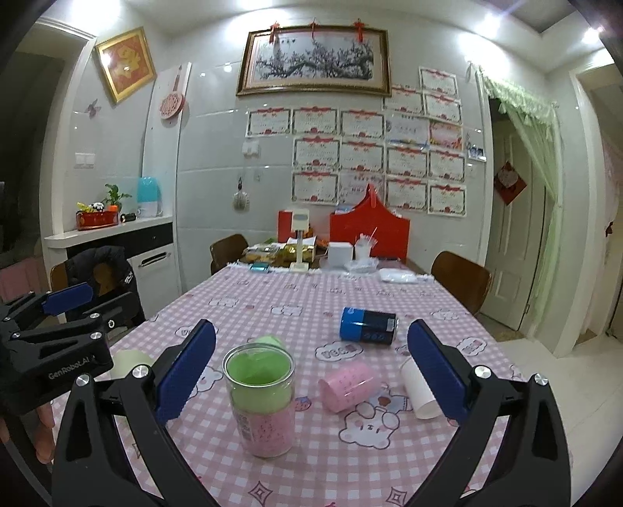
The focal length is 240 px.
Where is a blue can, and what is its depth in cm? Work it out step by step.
Location: (368, 325)
Endpoints: (365, 343), (370, 310)
Size in the image = √((370 − 365)² + (343 − 310)²) = 33 px
Actual size ≈ 6.5 cm
Depth = focal length × actual size ÷ size in the image = 240 × 6.5 ÷ 33 = 47.3 cm
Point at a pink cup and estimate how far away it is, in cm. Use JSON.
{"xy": [348, 383], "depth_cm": 27.8}
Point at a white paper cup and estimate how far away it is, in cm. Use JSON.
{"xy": [419, 392], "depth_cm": 26.1}
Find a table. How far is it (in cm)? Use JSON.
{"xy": [311, 288], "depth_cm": 75.0}
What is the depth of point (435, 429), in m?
0.23
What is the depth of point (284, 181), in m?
1.37
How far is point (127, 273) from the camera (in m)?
0.87
